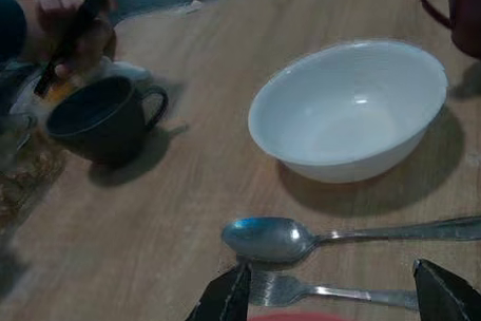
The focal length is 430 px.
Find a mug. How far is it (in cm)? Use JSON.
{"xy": [100, 124], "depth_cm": 39.0}
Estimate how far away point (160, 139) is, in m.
0.461
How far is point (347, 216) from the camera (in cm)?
32.2
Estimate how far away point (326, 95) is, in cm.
39.5
